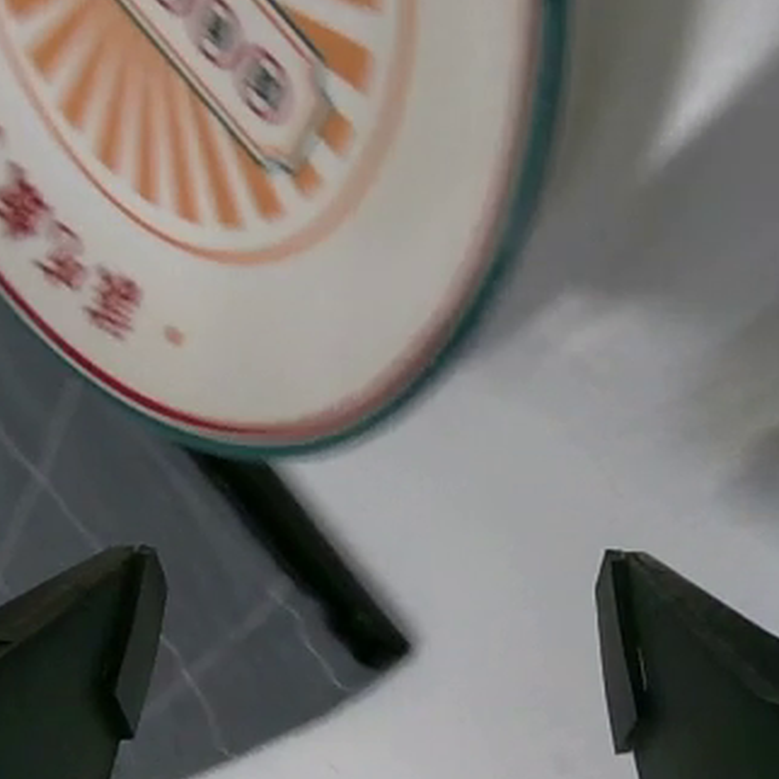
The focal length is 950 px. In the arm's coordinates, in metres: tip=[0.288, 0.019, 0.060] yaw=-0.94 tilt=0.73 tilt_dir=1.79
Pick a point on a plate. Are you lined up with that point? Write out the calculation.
Plate: at (228, 117)
Where the gripper would land if lowered vertically: (539, 442)
Error right in the picture ≈ -0.071 m
Error up in the picture ≈ 0.049 m
Picture right, in the arm's axes = (cos(yaw), sin(yaw)) = (cos(-0.94), sin(-0.94)) = (0.590, -0.808)
Picture up, in the arm's axes = (-sin(yaw), cos(yaw)) = (0.808, 0.590)
Move = error right * picture right + error up * picture up = -0.071 * (0.590, -0.808) + 0.049 * (0.808, 0.590) = (-0.002, 0.086) m
Target = tip + move = (0.288, 0.019) + (-0.002, 0.086) = (0.286, 0.105) m
Length of the move = sqrt((-0.002)^2 + 0.086^2) = 0.086 m
Lined up (within 0.02 m)? 0.086 >= 0.02, so no
